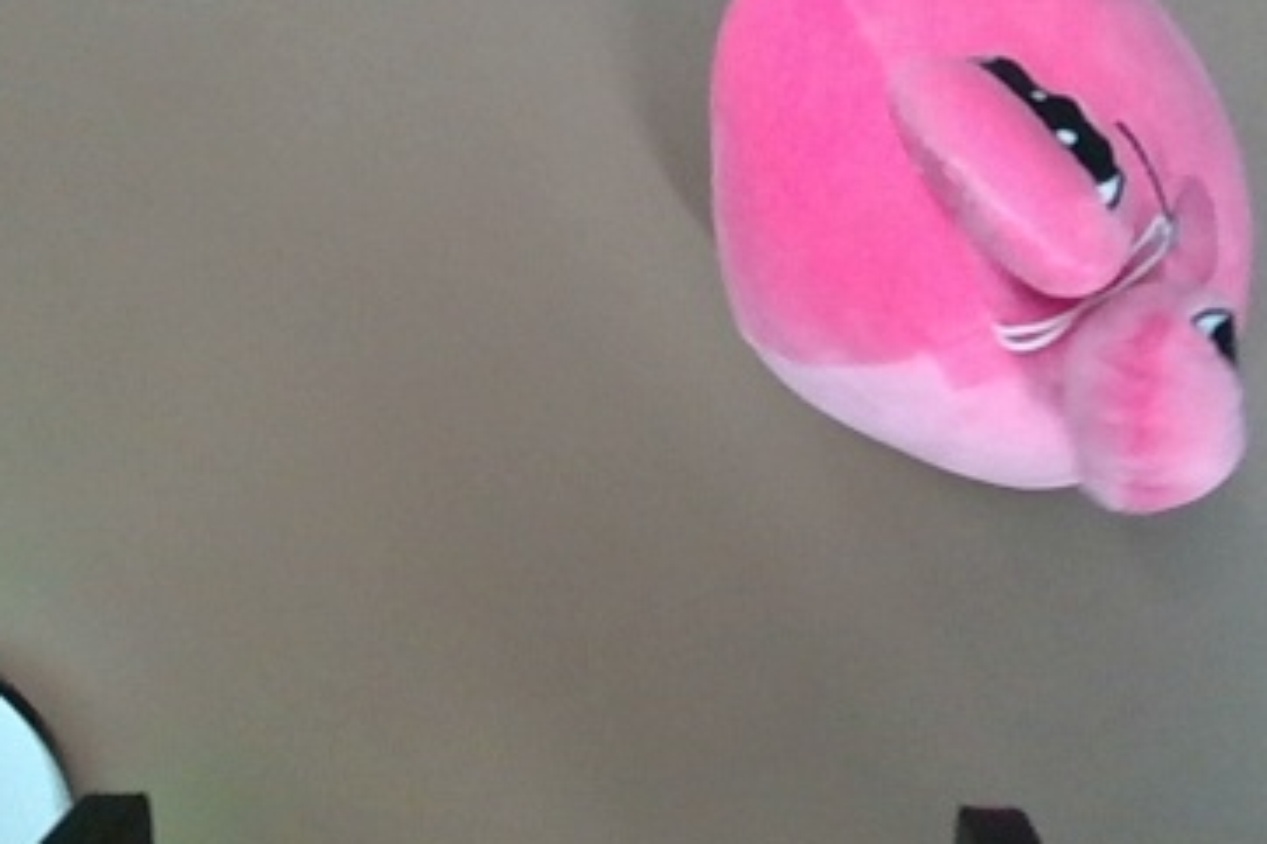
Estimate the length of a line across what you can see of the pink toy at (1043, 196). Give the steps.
True size: about 14.2 cm
Edge pixels: (716, 184), (1247, 204)
Apparent size = sqrt((1247 - 716)^2 + (204 - 184)^2) = 531 px
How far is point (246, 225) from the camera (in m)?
0.513
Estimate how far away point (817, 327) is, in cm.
36.0
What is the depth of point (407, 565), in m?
0.546
